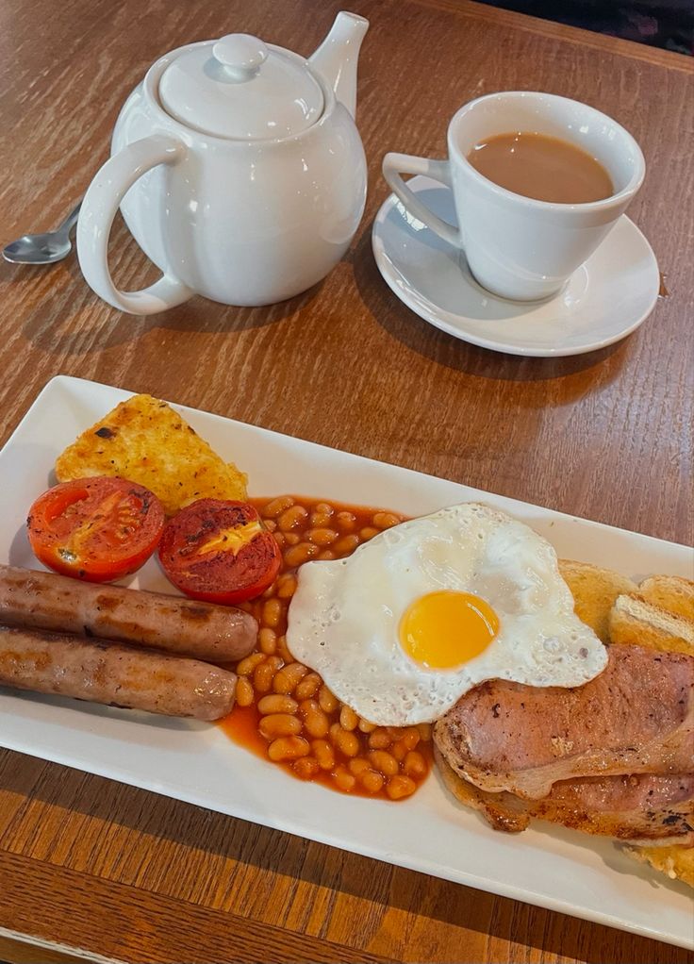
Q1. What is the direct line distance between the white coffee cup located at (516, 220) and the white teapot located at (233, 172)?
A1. Straight line: 13.3 cm.

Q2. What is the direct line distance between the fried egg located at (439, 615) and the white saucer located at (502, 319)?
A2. Straight line: 18.2 cm.

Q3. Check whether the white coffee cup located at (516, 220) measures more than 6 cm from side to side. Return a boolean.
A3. True

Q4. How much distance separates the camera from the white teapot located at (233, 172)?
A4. The depth is 56.0 cm.

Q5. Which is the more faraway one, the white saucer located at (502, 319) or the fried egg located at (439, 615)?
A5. The white saucer, by depth.

